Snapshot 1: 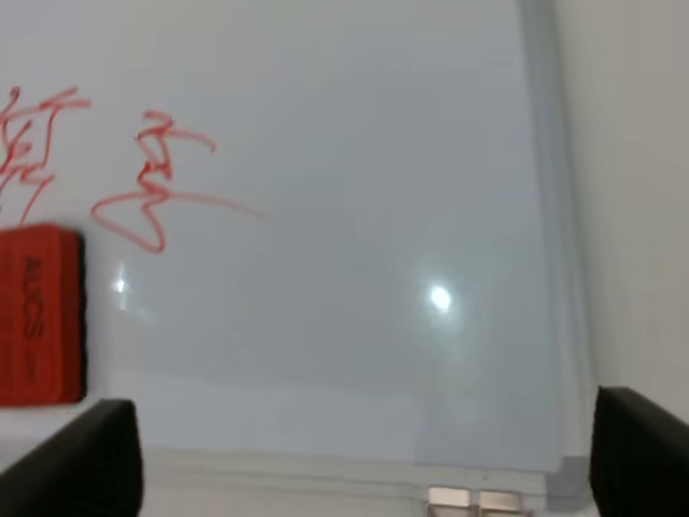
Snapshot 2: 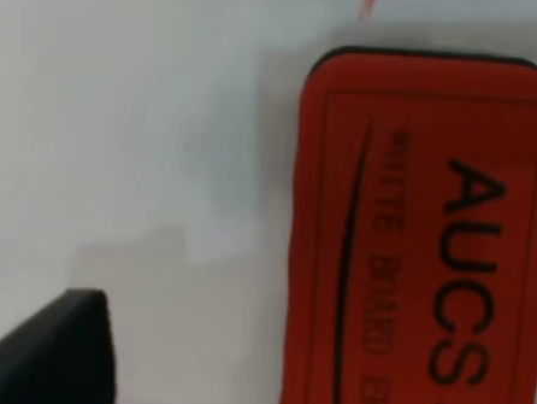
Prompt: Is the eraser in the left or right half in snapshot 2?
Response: right

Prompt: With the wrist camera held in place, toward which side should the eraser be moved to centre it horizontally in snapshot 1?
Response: right

